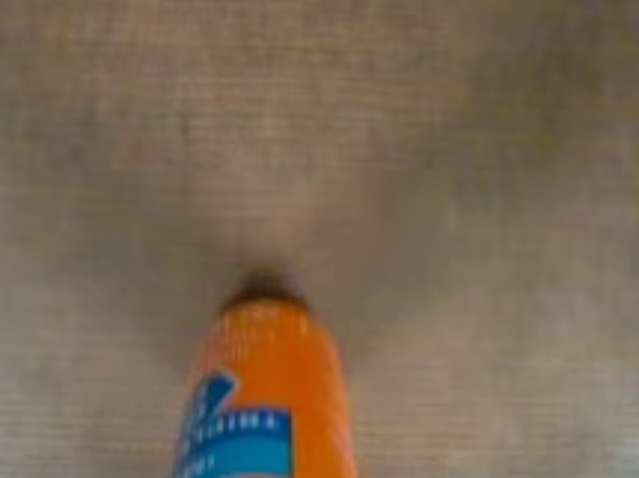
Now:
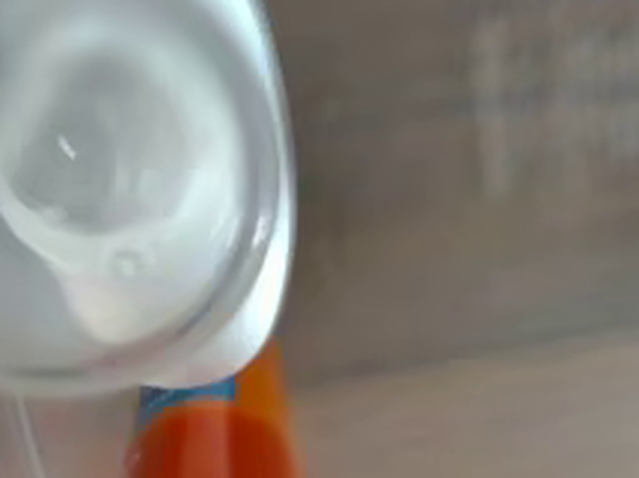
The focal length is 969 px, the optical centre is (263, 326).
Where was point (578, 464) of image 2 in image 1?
out of view
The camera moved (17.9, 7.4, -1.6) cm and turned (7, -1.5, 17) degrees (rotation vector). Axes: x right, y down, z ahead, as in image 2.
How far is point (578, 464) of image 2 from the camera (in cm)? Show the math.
Same point in image 1: out of view, so can't triangulate
Depth ~ 22.8 cm
